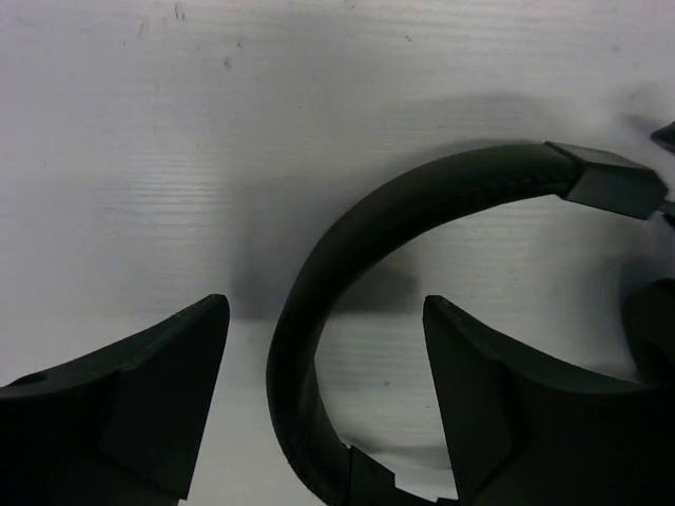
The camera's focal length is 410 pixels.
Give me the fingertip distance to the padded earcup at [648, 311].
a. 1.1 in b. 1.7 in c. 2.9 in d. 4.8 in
d. 4.8 in
